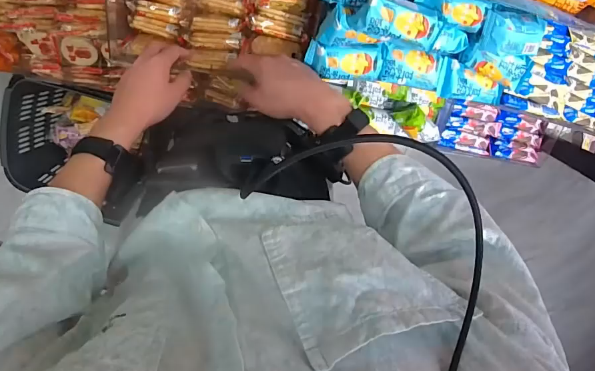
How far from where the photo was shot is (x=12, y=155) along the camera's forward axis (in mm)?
1043

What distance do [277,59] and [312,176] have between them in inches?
5.99

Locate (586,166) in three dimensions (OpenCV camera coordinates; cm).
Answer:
(58.4, -0.5, 67.0)

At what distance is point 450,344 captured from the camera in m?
0.255

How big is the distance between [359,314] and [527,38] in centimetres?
40.7

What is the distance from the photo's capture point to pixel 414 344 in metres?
0.257

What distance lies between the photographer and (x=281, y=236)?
34.5 centimetres

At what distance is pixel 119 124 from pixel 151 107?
4.5cm

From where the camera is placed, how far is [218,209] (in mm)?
389

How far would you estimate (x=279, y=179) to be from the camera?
455mm

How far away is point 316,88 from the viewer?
1.540 ft

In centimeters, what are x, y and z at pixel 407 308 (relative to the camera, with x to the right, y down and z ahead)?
(7.8, 8.6, 27.0)

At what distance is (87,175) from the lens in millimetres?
395

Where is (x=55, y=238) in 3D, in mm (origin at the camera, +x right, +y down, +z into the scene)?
(-220, 58, 333)

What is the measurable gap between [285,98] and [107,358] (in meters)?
0.337

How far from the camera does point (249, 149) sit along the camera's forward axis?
467mm
